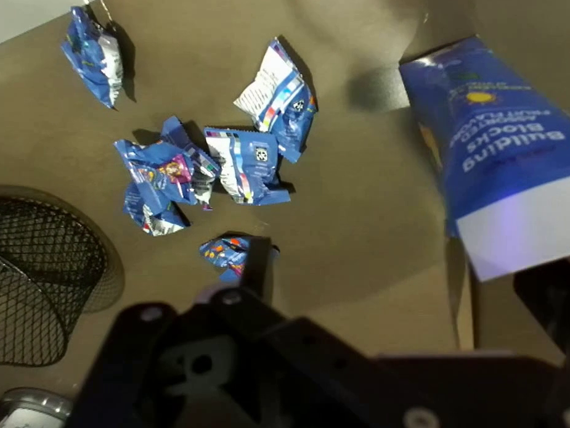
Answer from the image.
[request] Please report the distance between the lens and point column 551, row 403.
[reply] 0.071 meters.
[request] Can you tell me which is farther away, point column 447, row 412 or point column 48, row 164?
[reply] Point column 48, row 164.
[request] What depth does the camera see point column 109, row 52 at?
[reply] 0.352 meters.
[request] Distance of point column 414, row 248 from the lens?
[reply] 0.426 meters.
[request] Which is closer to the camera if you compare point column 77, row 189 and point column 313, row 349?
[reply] Point column 313, row 349.
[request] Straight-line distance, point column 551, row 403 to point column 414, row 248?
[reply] 0.364 meters.
